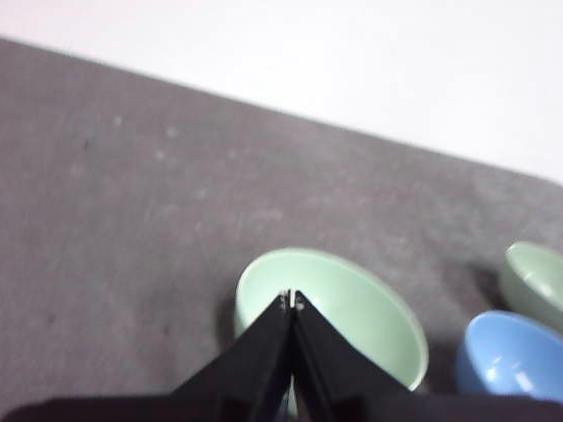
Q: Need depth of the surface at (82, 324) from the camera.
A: 0.310m
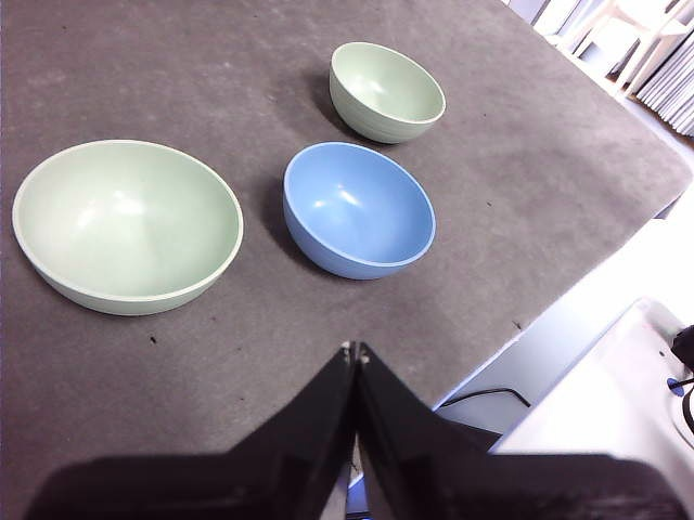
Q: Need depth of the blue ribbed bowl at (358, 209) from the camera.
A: 0.479m
